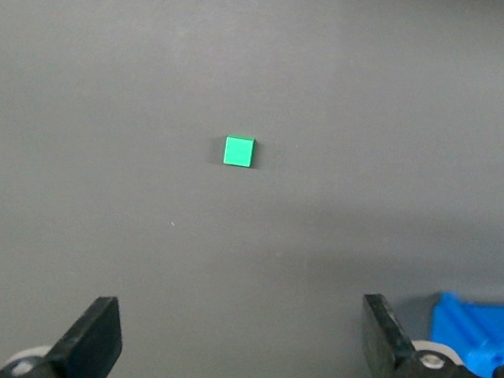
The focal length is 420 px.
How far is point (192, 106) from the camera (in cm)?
57.2
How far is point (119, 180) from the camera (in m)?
0.59
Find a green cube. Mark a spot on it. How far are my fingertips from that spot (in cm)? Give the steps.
Where the fingertips would meet: at (242, 323), depth ≈ 16.4 cm
Green cube: at (238, 146), depth ≈ 54.8 cm
Forward = object depth − fingertip depth = 54.8 − 16.4 = 38.4 cm
Right of the fingertips ≈ -3.0 cm
Down from the fingertips ≈ -8.9 cm
Total distance = √(forward² + right² + down²) = √(38.4² + (-3.0)² + (-8.9)²) = 39.5 cm
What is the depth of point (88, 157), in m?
0.59
